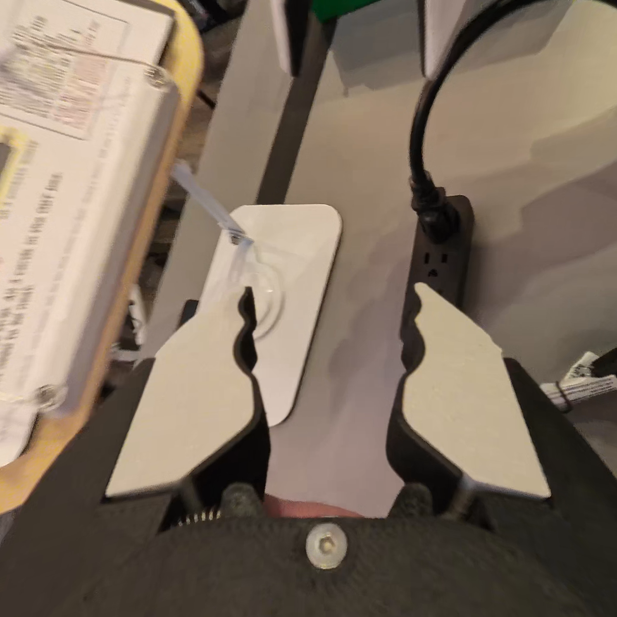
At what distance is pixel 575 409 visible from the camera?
0.194m

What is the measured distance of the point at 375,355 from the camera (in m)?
0.275

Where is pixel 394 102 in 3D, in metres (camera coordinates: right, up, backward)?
(0.087, 0.204, -0.328)

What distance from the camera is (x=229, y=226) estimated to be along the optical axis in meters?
0.354

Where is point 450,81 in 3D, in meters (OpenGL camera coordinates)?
(0.131, 0.208, -0.299)

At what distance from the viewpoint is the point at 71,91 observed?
211 millimetres

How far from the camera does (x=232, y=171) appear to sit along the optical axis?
1.461 feet

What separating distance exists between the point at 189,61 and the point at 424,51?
0.610ft

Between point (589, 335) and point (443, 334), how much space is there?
0.174 meters

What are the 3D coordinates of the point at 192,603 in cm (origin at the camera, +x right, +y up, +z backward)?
(-1.5, -3.8, -4.4)

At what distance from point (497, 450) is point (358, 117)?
36.6cm

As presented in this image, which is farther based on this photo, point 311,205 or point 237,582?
point 311,205

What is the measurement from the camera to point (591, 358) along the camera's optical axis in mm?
186

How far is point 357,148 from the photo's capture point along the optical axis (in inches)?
13.40

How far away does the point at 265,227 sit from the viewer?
0.380m

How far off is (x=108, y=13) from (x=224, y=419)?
0.898 feet

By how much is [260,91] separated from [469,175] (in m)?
0.324

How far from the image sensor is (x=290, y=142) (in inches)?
15.65

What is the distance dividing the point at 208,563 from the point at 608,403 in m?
0.239
